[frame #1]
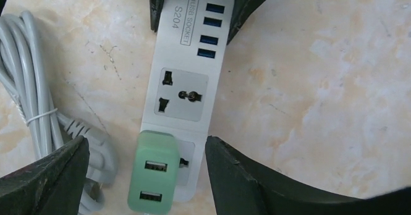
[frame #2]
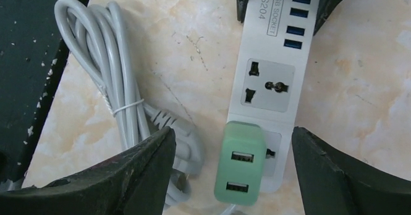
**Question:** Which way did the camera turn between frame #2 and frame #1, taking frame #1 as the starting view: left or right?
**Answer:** Left.

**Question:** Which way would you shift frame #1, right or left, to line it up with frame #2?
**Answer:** Right.

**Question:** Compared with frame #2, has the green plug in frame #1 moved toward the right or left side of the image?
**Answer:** Left.

